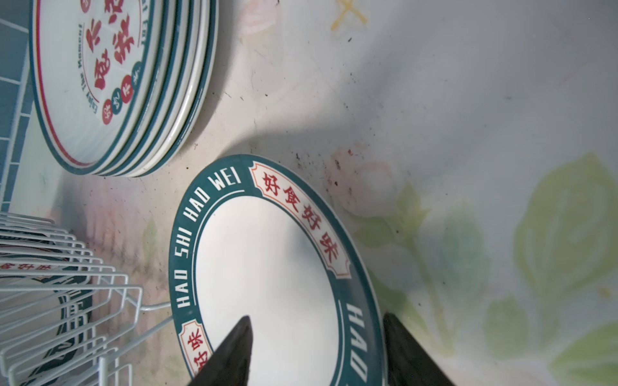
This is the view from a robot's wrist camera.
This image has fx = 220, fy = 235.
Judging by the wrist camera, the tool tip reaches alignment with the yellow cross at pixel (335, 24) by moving up.
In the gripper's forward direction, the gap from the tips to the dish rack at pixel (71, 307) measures 12.9 cm.
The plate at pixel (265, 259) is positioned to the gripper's left.
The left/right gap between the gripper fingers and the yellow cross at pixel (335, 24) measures 1.4 cm right.
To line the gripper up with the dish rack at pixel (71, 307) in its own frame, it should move 30.2 cm left and 14.5 cm down.
